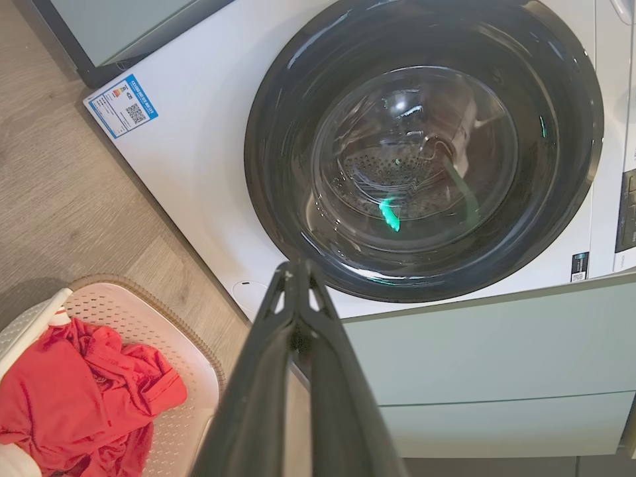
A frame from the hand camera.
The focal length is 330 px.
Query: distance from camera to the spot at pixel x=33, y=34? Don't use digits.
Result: four hundred seventy-eight millimetres
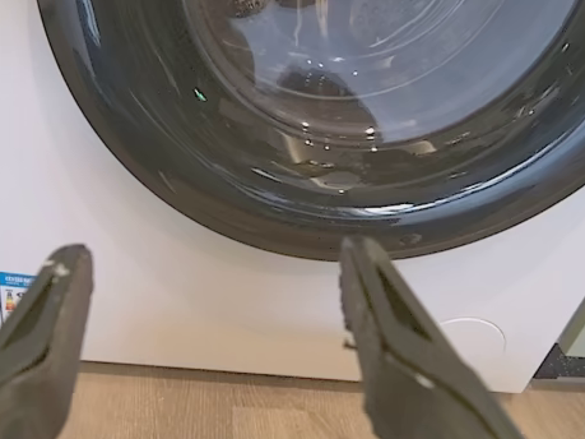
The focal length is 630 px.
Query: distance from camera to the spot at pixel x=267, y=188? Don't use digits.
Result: five hundred twenty-two millimetres
